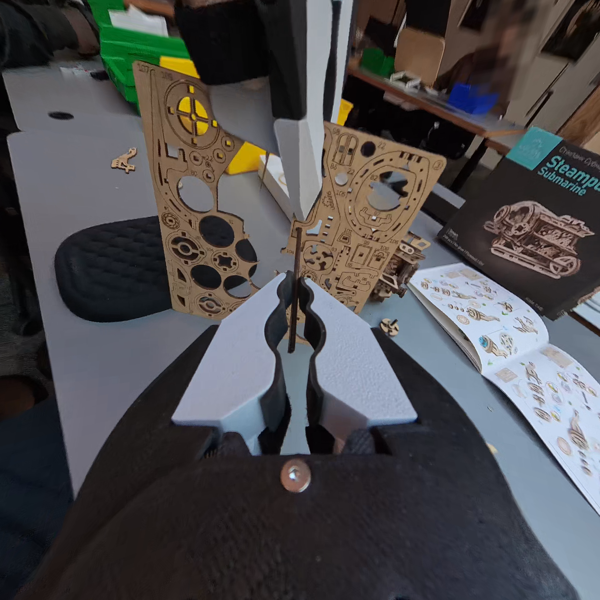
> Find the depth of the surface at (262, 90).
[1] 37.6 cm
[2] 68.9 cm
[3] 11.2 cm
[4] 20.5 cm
[3] 11.2 cm
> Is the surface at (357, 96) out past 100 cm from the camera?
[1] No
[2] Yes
[2] Yes
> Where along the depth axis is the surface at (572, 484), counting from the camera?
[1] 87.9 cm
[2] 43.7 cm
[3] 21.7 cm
[3] 21.7 cm
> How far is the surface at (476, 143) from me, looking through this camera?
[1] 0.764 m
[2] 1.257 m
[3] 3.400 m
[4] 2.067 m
[3] 3.400 m
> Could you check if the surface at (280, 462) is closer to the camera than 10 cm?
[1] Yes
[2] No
[1] Yes
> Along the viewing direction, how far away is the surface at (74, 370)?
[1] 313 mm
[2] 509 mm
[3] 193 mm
[3] 193 mm
